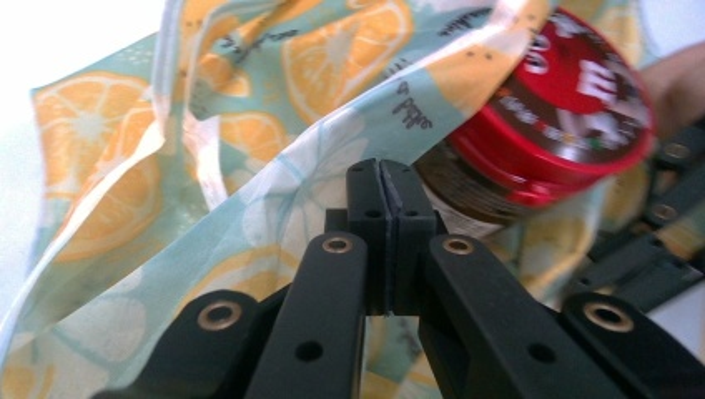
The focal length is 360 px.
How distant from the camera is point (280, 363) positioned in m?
0.05

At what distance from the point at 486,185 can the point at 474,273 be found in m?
0.04

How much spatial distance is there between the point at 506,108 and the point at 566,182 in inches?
1.00

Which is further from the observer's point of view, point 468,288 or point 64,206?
point 64,206

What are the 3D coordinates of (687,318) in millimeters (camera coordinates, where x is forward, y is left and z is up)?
(173, -161, -57)

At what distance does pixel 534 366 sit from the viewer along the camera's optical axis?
0.159 feet

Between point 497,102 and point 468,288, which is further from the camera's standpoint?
point 497,102

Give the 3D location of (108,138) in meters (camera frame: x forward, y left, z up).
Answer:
(0.132, 0.090, 0.023)

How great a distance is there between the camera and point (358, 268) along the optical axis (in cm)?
6.9

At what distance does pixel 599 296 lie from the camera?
0.208ft

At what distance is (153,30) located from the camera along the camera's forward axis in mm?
166

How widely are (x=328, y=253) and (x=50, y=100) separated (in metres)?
0.14

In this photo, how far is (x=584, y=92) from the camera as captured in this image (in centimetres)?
9.9

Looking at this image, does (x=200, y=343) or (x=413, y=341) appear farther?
(x=413, y=341)

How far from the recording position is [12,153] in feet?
0.43

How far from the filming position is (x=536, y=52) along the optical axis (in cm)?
10.0

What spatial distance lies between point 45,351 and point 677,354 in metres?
0.14

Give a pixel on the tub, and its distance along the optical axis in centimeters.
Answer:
(551,125), 9.2 centimeters
